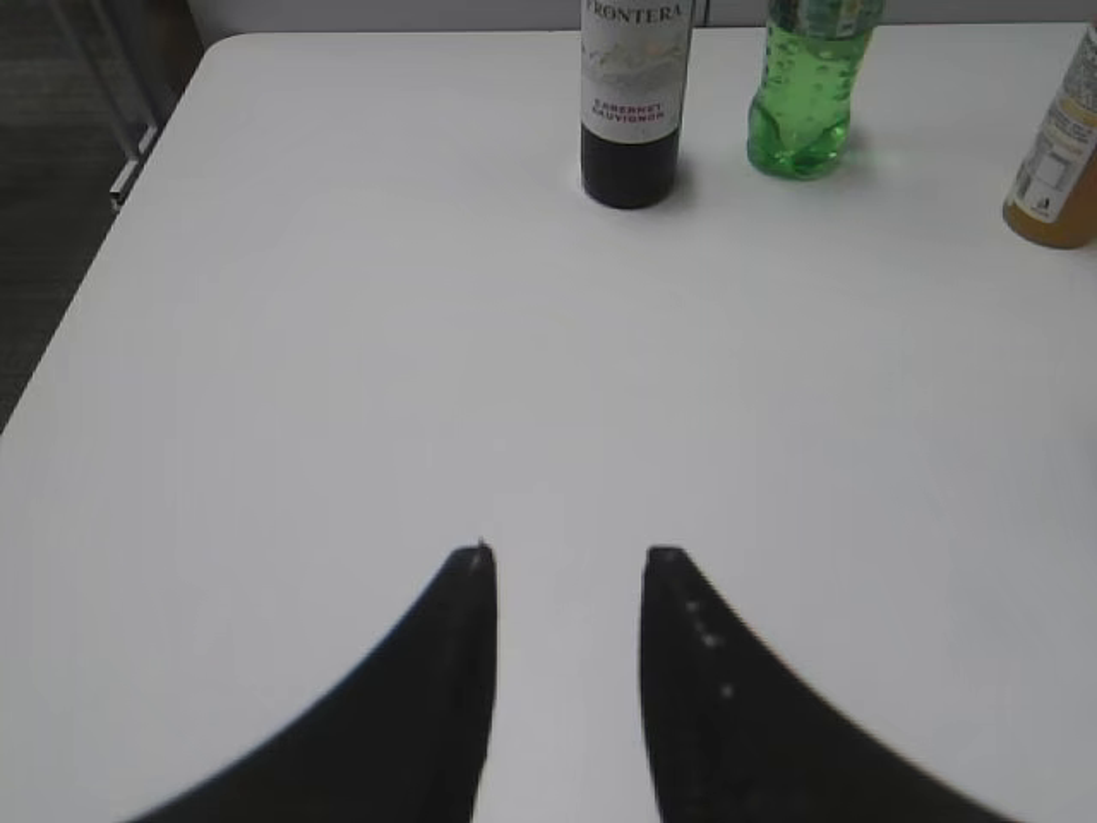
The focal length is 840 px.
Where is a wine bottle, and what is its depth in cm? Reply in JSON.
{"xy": [633, 95], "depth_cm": 50.1}
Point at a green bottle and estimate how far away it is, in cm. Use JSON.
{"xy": [806, 95], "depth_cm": 53.8}
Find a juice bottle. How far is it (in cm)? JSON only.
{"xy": [1061, 144], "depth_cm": 48.2}
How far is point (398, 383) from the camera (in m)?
0.472
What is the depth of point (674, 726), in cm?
9.4
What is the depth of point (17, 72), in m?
2.210
